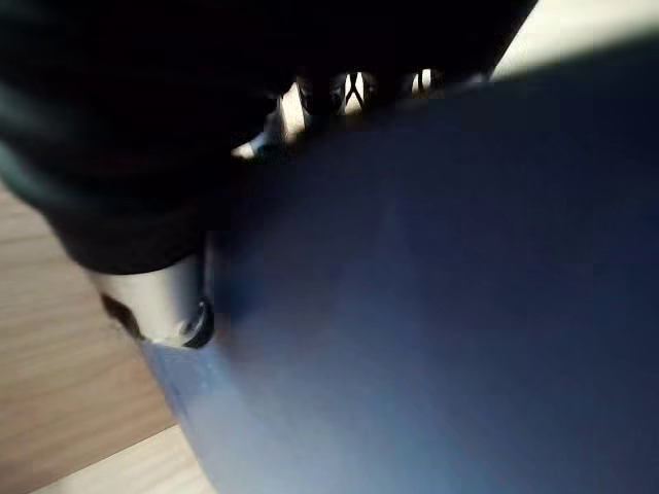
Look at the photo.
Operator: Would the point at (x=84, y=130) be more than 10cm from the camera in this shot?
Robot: No.
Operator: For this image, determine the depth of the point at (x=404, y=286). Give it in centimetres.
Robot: 6.4cm.
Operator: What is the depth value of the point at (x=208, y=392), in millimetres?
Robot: 139mm.
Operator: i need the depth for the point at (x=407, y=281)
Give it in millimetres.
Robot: 63mm.
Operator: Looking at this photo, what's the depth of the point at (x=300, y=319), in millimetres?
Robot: 85mm.
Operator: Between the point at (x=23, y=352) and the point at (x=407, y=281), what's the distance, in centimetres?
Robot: 26.6cm.
